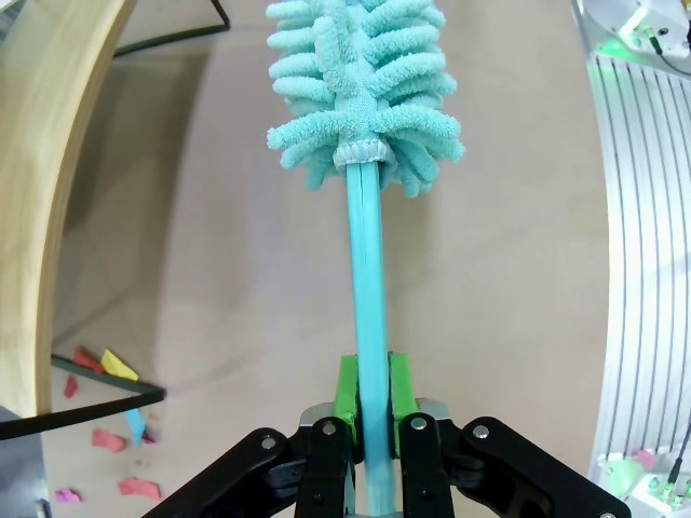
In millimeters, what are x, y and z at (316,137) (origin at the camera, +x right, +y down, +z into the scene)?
(-11, -42, 124)

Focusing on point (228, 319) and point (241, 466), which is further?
point (228, 319)

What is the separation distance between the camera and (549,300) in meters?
0.299

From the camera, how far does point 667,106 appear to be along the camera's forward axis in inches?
17.34

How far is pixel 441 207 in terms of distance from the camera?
0.322 meters

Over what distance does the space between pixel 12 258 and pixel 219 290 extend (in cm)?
18.3

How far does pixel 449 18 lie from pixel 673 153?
0.406 m

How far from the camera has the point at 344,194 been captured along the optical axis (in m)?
0.333

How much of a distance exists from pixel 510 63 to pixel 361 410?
363 mm

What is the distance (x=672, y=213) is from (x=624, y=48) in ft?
0.919

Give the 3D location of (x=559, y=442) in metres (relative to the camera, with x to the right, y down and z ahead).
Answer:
(0.181, 0.153, 0.280)

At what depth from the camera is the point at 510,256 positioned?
0.309m

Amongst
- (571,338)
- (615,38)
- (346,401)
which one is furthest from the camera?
(615,38)

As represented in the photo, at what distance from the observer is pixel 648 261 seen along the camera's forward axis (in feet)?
1.380

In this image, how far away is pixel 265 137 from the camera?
1.176ft

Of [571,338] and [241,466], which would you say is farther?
[571,338]

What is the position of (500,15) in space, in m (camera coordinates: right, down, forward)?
(0.164, -0.272, 0.343)

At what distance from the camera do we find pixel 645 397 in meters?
0.393

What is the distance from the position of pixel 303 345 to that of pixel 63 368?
0.288 metres

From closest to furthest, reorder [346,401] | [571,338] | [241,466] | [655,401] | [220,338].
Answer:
1. [241,466]
2. [346,401]
3. [571,338]
4. [220,338]
5. [655,401]

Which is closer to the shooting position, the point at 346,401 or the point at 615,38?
the point at 346,401

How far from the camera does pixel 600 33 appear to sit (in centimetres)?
46.0

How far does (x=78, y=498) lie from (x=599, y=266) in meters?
0.608
